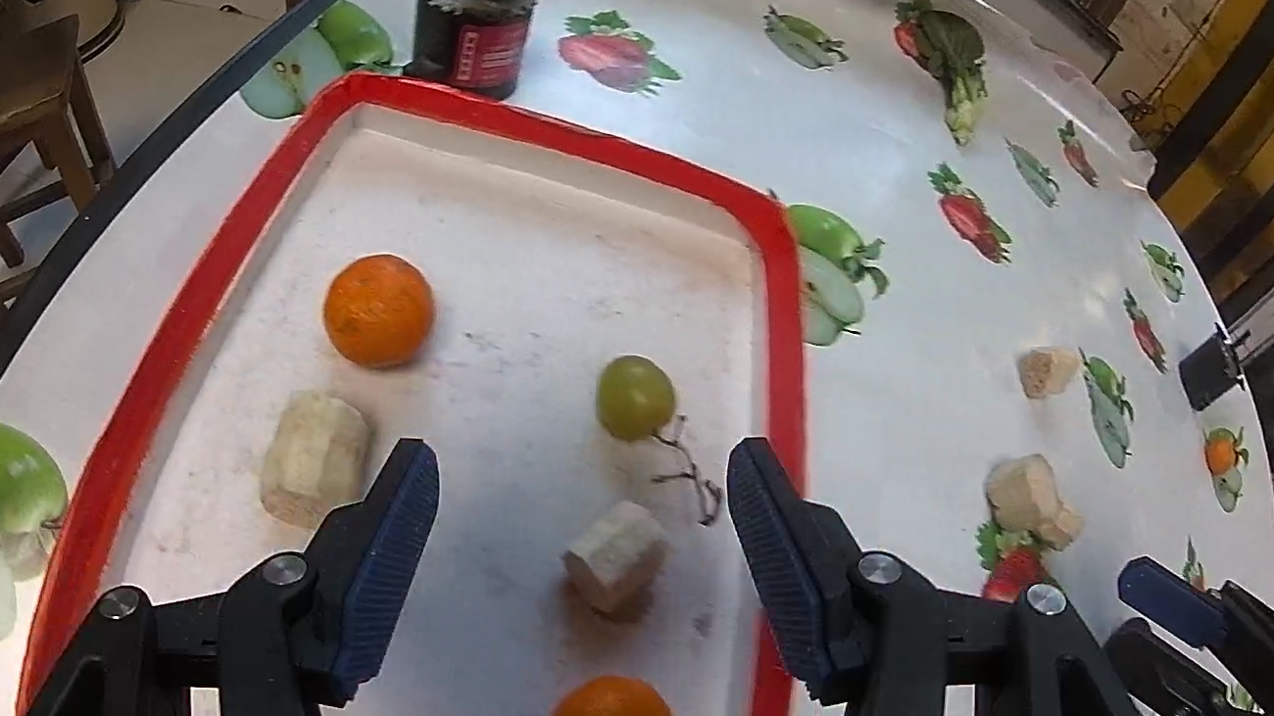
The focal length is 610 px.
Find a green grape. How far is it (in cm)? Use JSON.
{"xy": [636, 397], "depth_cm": 19.0}
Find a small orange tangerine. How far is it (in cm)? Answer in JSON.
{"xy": [379, 309], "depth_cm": 17.7}
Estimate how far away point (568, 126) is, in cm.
24.5
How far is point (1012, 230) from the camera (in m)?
0.369
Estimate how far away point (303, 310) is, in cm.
19.9
